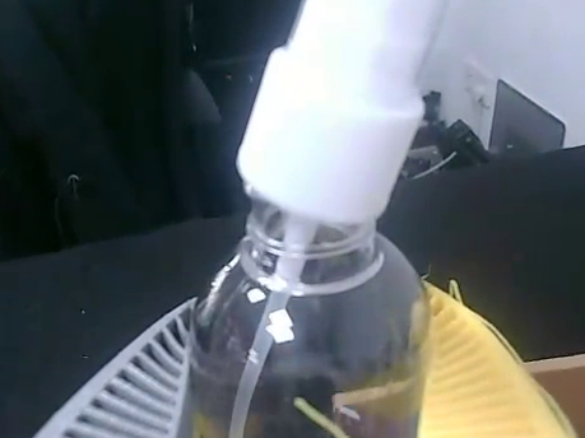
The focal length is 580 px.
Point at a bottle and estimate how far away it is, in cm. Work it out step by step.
Position in the image: (346, 325)
Edges: (190, 356), (425, 367)
Size in the image = √((425 − 190)² + (367 − 356)²) = 235 px
Physical size ≈ 4.0 cm
Depth = focal length × physical size / size in the image = 580 × 4.0 / 235 = 9.9 cm
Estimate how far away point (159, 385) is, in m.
0.097
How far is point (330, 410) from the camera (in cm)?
9.1
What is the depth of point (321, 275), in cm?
9.1
